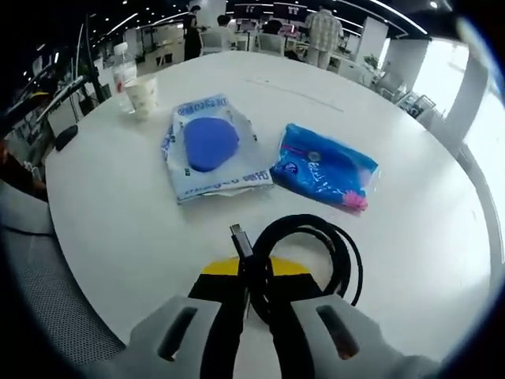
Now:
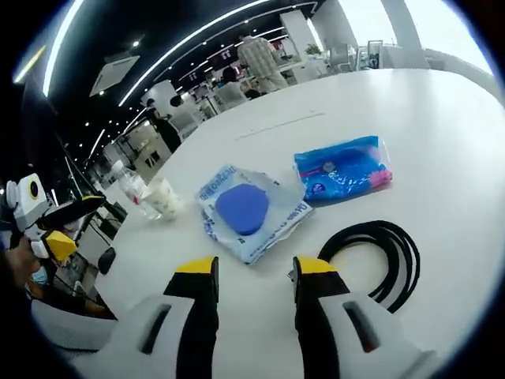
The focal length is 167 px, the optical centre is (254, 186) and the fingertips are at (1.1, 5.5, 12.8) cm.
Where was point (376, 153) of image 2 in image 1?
[366, 177]
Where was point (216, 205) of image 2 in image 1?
[186, 126]
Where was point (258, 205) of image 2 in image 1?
[224, 148]
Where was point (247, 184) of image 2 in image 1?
[227, 122]
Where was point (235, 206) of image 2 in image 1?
[203, 136]
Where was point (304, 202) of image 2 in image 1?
[269, 172]
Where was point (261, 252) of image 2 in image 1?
[197, 195]
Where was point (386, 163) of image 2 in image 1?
[368, 192]
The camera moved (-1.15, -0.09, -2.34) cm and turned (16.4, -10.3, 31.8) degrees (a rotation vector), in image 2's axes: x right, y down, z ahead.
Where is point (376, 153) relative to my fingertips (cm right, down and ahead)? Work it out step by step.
Match in image 1: (366, 177)
Lens distortion: too large to triangulate
Estimated depth ~ 18.5 cm
Right of the camera ~ 17.1 cm
Down from the camera ~ -4.6 cm
From the fingertips = (right, down, depth) - fingertips = (17.1, -4.6, 18.5) - (1.1, 5.5, 12.8) = (16.0, -10.1, 5.7) cm
Between the fingers? no
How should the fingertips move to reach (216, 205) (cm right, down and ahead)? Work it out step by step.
Match in image 1: (186, 126)
Lens distortion: too large to triangulate
Estimated depth ~ 28.3 cm
Right of the camera ~ -6.6 cm
Down from the camera ~ 3.3 cm
From the fingertips = (right, down, depth) - fingertips = (-6.6, 3.3, 28.3) - (1.1, 5.5, 12.8) = (-7.7, -2.2, 15.5) cm
Between the fingers? no
